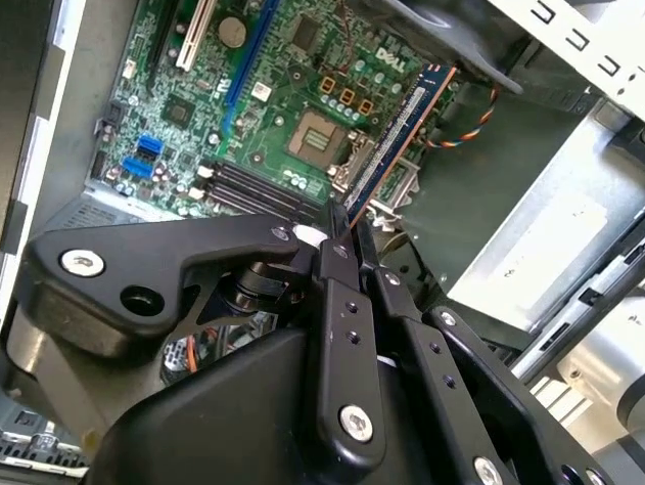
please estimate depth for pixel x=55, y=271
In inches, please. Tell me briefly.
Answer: It's 2.5 inches away.
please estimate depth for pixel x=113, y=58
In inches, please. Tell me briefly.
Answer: It's 11.3 inches away.
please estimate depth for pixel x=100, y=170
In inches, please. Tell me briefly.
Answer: It's 13.2 inches away.
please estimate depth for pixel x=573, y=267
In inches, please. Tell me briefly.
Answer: It's 10.3 inches away.
